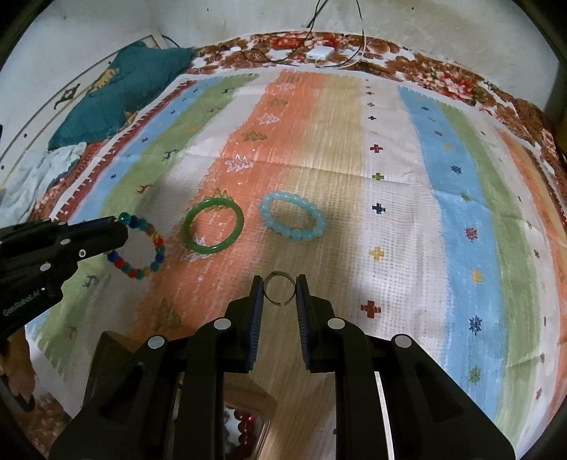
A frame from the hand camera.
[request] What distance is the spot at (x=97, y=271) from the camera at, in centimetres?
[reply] About 21.1 cm from the camera.
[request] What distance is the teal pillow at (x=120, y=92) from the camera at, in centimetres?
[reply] About 42.6 cm from the camera.
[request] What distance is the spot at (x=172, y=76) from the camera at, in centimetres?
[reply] About 55.8 cm from the camera.
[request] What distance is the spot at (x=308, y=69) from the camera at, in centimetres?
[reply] About 48.6 cm from the camera.
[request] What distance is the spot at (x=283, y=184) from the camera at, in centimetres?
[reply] About 26.4 cm from the camera.
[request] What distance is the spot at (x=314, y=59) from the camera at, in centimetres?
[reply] About 53.6 cm from the camera.
